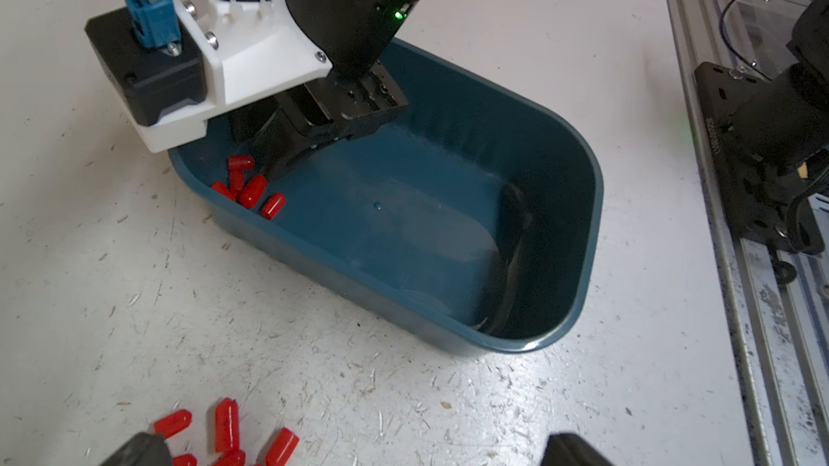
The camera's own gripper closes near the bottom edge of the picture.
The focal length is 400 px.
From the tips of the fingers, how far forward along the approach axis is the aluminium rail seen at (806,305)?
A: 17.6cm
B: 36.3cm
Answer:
A
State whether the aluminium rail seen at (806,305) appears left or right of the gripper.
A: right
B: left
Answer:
A
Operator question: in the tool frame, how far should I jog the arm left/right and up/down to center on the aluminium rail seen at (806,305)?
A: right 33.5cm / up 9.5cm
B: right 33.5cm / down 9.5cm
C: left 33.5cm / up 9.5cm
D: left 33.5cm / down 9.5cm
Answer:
B
